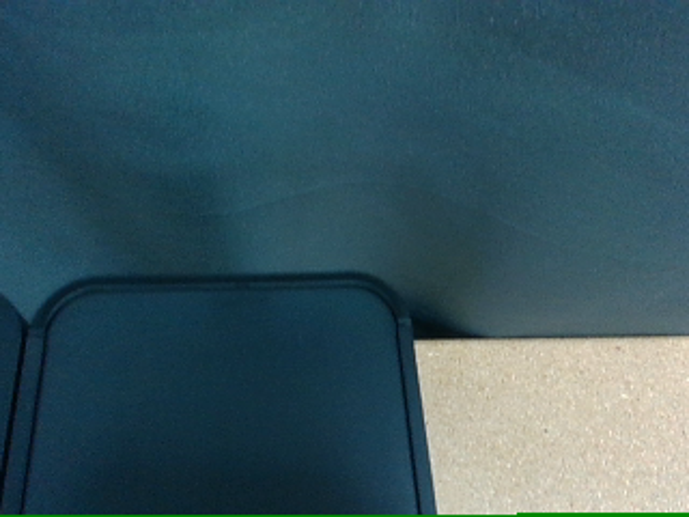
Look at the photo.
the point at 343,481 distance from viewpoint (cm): 19.4
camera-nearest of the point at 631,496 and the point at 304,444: point at 304,444
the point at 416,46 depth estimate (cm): 27.2
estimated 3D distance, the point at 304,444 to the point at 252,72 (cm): 15.6
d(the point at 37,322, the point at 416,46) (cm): 17.6
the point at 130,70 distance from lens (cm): 26.4
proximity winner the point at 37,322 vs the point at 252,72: point at 37,322
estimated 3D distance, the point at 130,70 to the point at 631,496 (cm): 46.5
